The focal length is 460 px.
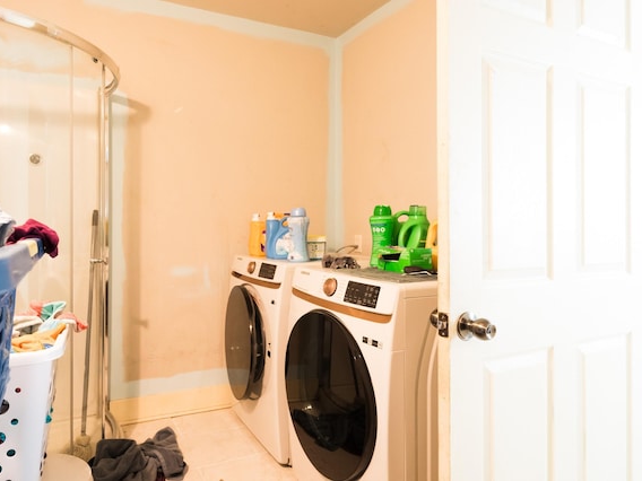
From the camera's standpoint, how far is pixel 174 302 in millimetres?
2705

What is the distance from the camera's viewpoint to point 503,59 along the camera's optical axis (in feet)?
3.63

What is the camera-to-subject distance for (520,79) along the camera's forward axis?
113 centimetres

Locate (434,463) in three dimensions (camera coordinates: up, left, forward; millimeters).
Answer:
(-702, -358, 1440)

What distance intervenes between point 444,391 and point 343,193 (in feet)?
7.14

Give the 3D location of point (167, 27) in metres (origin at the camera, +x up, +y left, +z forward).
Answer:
(1.21, 0.87, 2.65)

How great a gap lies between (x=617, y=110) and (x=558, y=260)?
0.51m

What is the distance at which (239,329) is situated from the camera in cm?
239

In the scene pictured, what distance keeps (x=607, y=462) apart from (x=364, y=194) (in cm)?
192

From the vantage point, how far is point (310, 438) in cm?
173

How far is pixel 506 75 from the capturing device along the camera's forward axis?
111 centimetres

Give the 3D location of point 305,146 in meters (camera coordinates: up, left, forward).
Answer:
(0.62, 0.10, 3.05)

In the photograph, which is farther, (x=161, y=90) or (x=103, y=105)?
(x=161, y=90)

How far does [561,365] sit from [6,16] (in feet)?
7.16

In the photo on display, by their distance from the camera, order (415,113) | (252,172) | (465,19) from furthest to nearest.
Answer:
(252,172) > (415,113) > (465,19)

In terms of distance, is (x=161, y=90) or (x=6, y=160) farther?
(x=161, y=90)

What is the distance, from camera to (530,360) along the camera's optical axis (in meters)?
1.17

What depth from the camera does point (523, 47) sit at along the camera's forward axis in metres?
1.14

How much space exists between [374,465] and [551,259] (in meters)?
0.80

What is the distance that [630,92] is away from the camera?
1.35 metres

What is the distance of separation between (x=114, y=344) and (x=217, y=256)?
0.73 m

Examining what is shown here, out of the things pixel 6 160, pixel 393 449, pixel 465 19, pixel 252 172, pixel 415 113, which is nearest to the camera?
pixel 465 19
